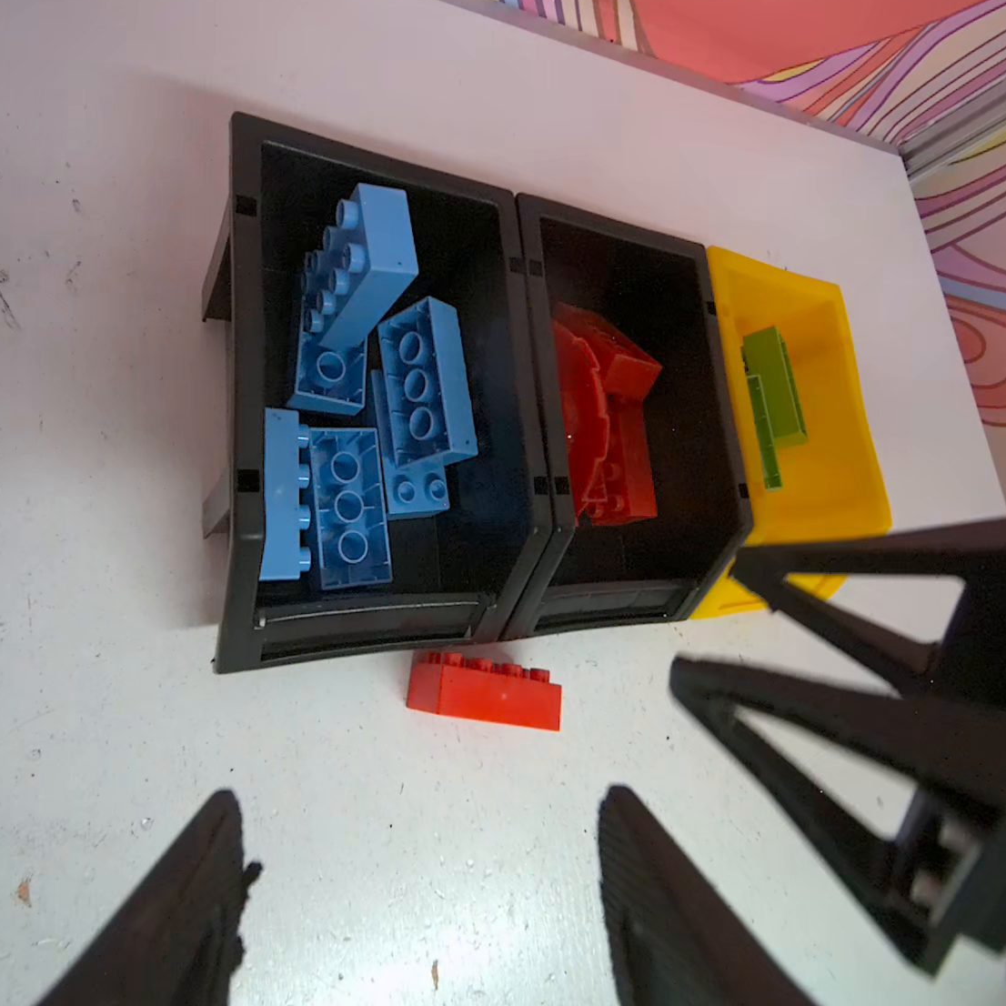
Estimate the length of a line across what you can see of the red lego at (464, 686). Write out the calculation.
Actual size ≈ 7.1 cm
Edge pixels: (409, 678), (560, 700)
Size in pixels = √((560 - 409)² + (700 - 678)²) = 153 px
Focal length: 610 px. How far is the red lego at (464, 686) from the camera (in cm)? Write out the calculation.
Distance from the camera = focal length × actual size / size in pixels = 610 × 7.1 / 153 = 28.3 cm
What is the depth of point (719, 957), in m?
0.063
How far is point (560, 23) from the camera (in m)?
0.459
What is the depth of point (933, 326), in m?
0.584
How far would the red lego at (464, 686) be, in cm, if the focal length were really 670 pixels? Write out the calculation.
Distance from the camera = focal length × actual size / size in pixels = 670 × 7.1 / 153 = 31.1 cm
